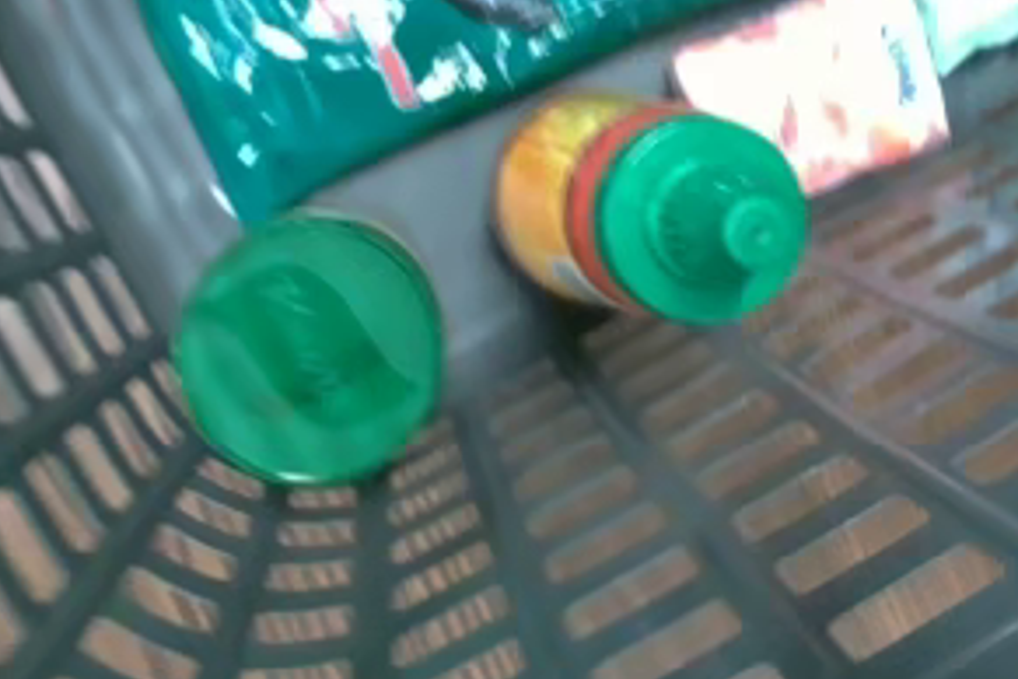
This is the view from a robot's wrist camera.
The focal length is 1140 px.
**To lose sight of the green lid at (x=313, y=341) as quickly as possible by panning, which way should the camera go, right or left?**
Right.

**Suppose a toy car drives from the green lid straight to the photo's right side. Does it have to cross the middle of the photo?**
Yes.

